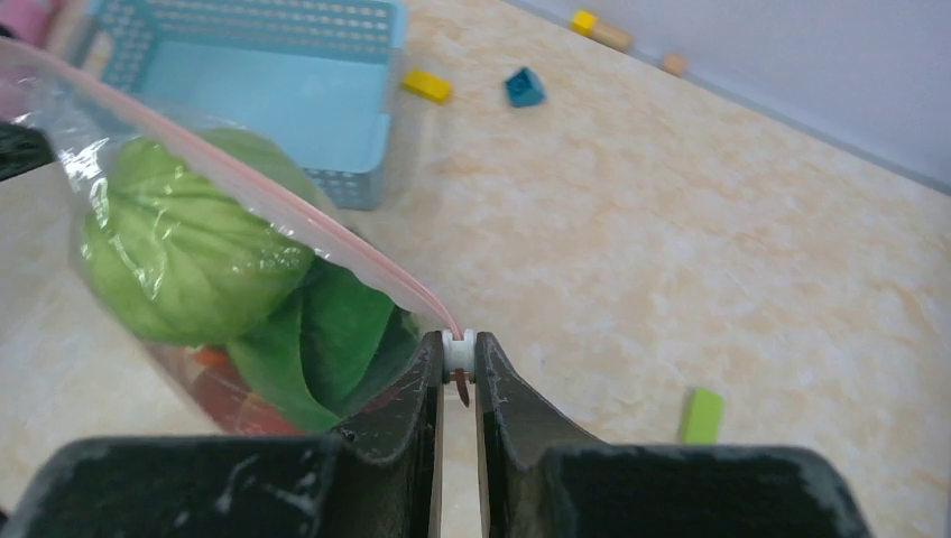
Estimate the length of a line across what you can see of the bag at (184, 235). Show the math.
Physical size ≈ 9.2 cm
Opposite edges: (110, 313), (272, 144)
Size in pixels = √((272 − 110)² + (313 − 144)²) = 234 px
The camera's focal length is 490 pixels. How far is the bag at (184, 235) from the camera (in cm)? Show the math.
Depth = focal length × physical size ÷ size in pixels = 490 × 9.2 ÷ 234 = 19.3 cm
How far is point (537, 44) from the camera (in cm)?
59.4
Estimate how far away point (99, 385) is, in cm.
40.9
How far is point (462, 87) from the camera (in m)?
0.559
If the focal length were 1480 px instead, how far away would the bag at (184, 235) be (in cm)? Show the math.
Depth = focal length × physical size ÷ size in pixels = 1480 × 9.2 ÷ 234 = 58.2 cm
